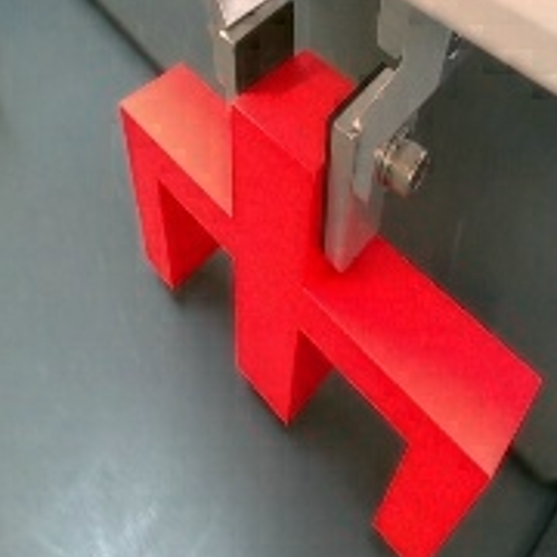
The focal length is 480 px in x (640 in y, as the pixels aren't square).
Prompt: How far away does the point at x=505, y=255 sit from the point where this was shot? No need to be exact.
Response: The camera is 20 centimeters from the point at x=505, y=255.

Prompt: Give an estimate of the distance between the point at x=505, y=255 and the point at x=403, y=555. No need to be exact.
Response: About 10 centimeters apart.

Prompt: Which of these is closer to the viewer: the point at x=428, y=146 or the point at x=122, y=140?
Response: That's the point at x=428, y=146.

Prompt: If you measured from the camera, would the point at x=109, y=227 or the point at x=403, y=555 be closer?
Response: The point at x=403, y=555 is nearer the lens.

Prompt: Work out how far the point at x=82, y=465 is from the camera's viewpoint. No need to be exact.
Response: About 20 centimeters.

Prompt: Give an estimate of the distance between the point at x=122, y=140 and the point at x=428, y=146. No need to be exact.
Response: About 17 centimeters apart.

